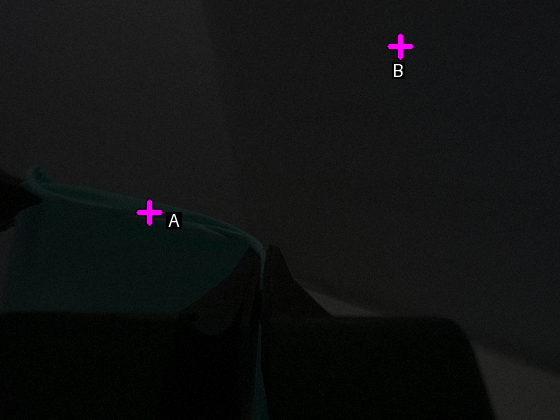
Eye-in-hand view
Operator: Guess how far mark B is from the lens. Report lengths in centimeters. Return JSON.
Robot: {"estimate_cm": 67.5}
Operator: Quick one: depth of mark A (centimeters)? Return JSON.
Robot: {"estimate_cm": 18.8}
